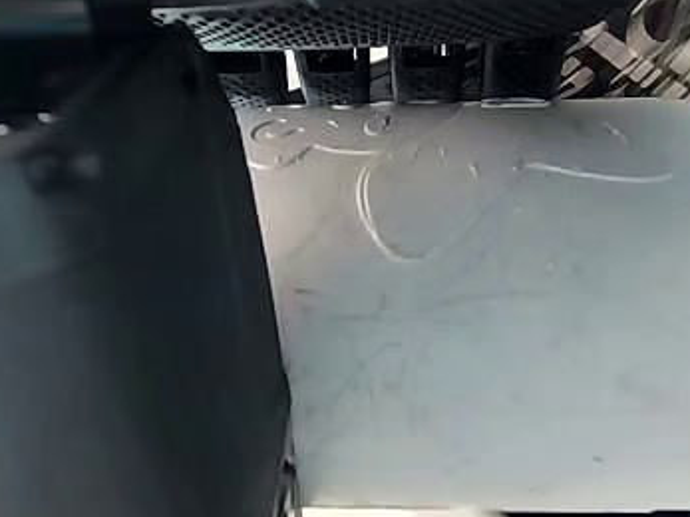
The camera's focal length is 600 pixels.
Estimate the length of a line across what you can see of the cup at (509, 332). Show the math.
Real size ≈ 5.8 cm
Edges: (503, 109), (515, 512)
Apparent size = sqrt((515 - 503)^2 + (512 - 109)^2) = 403 px
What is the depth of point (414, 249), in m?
0.08
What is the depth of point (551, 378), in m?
0.07
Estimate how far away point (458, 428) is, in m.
0.07
